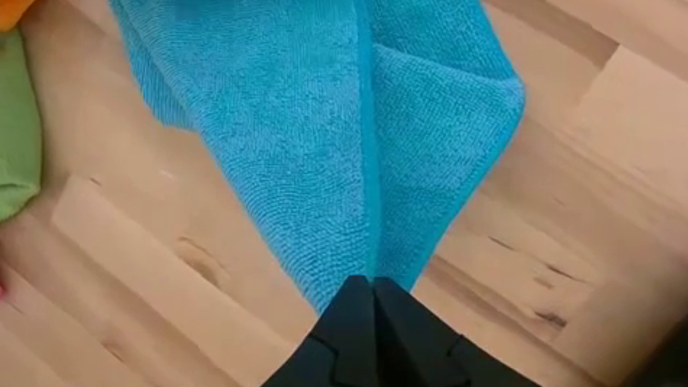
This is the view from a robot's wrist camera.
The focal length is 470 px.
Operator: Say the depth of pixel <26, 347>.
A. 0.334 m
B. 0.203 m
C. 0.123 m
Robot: A.
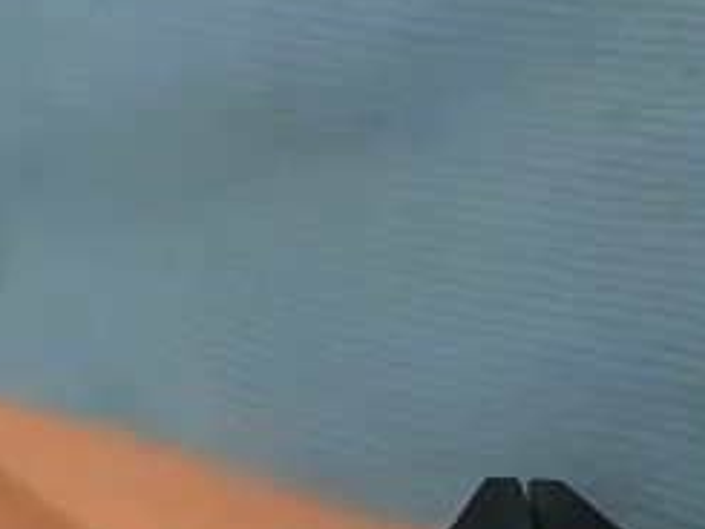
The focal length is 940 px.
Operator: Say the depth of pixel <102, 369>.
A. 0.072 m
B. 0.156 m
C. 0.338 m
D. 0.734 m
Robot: B.
